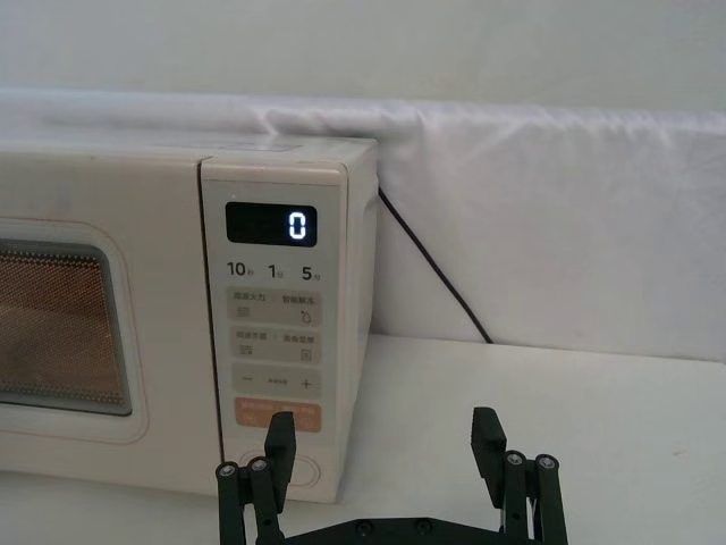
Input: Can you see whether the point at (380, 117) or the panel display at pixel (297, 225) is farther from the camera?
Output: the point at (380, 117)
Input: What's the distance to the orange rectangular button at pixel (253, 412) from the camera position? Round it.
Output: 0.30 m
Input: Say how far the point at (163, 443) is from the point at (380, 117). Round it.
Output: 0.39 m
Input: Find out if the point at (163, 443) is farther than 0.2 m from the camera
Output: yes
